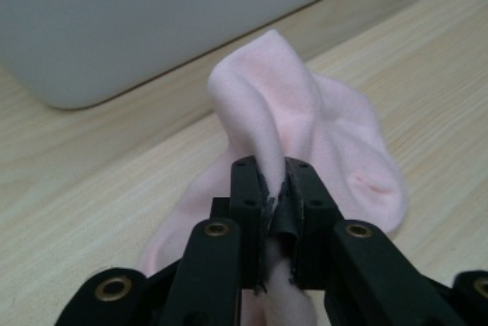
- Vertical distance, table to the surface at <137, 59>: 0.8 inches
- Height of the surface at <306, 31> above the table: 0.0 inches
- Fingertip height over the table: 1.2 inches
